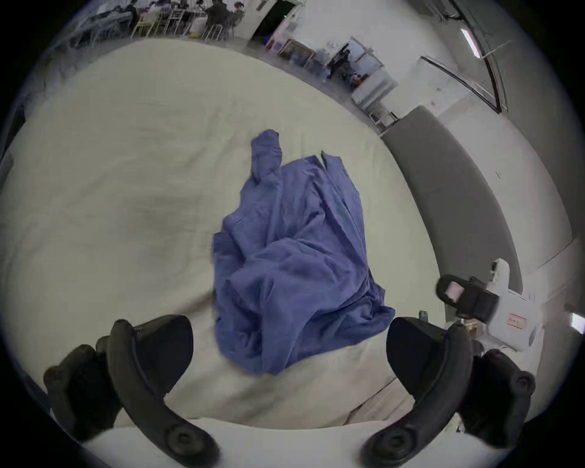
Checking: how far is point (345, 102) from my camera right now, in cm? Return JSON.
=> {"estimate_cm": 407.0}
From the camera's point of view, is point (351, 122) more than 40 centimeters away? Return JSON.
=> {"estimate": true}
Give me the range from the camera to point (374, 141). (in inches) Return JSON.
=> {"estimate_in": 36.8}
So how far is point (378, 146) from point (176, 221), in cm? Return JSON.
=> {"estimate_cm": 119.1}
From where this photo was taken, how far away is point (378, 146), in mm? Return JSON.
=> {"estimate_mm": 954}
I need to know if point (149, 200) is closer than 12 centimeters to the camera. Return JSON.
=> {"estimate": false}
